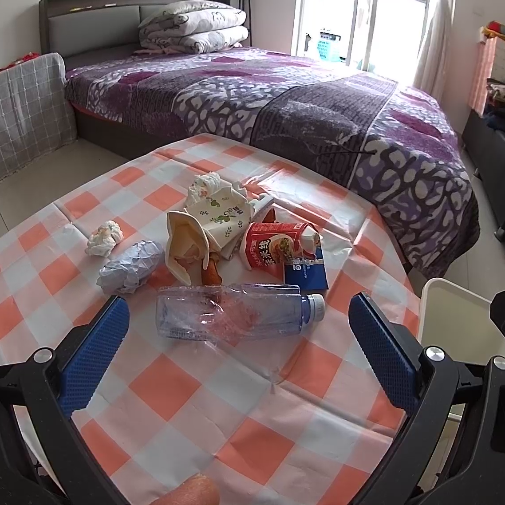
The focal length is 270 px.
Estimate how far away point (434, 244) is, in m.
0.45
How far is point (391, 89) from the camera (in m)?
1.10
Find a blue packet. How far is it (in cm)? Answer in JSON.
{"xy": [306, 272], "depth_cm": 33.6}
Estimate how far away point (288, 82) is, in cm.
83.9
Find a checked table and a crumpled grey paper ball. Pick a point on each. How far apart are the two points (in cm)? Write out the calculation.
Checked table: at (199, 393), depth ~ 23.2 cm
Crumpled grey paper ball: at (131, 267), depth ~ 29.1 cm
Gap across the image ~ 14.5 cm
Depth gap = 29.1 - 23.2 = 5.9 cm
Distance = sqrt(gap across the image**2 + depth gap**2) = sqrt(14.5**2 + 5.9**2) = 15.7 cm
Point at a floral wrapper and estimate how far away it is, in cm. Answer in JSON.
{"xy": [220, 212], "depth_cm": 38.8}
